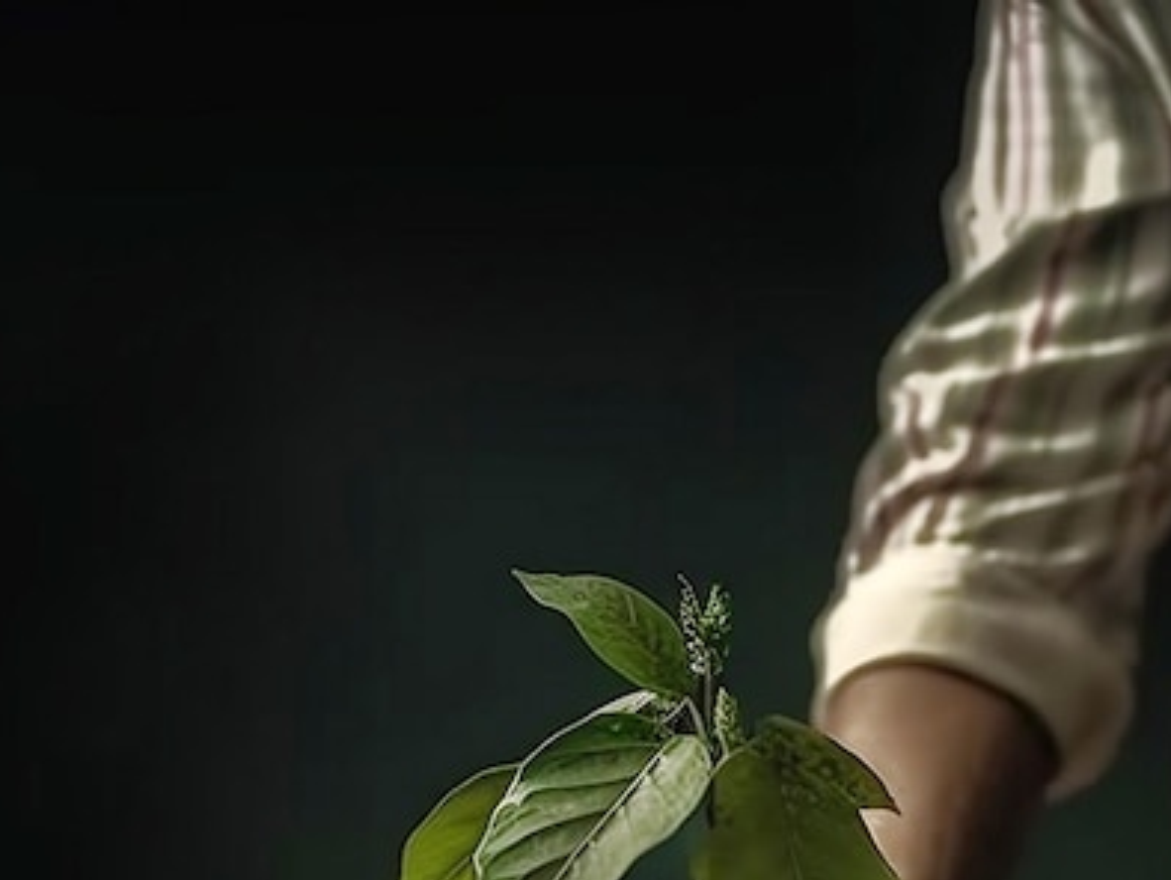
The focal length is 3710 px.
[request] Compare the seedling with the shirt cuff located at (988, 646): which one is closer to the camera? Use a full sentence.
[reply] Of the seedling and the shirt cuff located at (988, 646), the lower depth value goes to the seedling.
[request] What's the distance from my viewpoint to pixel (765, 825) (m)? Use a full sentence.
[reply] The camera sees pixel (765, 825) at a depth of 1.15 metres.
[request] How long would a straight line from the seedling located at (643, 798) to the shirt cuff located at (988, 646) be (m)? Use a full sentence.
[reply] The 3D distance between the seedling located at (643, 798) and the shirt cuff located at (988, 646) comes to 0.46 metres.
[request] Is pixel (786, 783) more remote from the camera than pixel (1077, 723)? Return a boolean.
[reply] False
